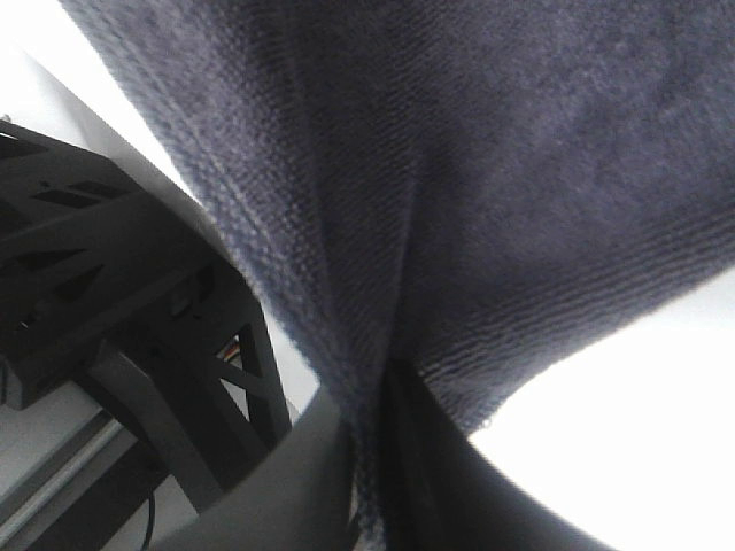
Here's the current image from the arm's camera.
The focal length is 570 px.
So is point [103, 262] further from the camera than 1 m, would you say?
No.
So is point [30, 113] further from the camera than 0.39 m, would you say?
Yes.
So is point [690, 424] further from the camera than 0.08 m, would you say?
Yes.
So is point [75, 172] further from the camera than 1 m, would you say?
No.
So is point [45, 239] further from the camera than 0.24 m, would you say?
Yes.
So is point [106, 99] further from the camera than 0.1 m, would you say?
Yes.
